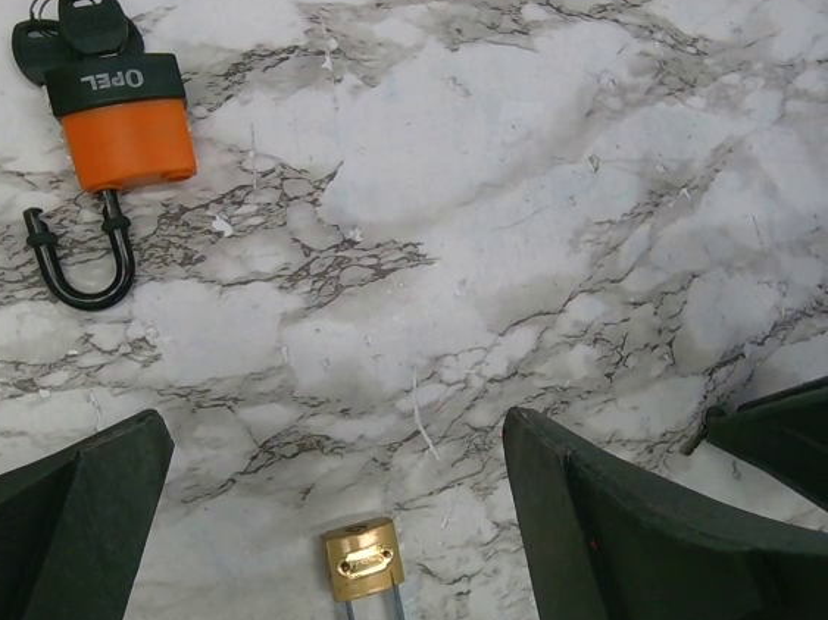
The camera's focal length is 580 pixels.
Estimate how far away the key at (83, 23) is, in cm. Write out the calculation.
Real span: about 2.3 cm
Opposite edges: (59, 25), (127, 20)
Span in pixels = sqrt((127 - 59)^2 + (25 - 20)^2) = 68 px
Distance = focal length * real span / span in pixels = 580 * 2.3 / 68 = 19.6 cm
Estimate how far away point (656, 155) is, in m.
0.297
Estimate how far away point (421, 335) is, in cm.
25.3
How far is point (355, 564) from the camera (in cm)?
22.8
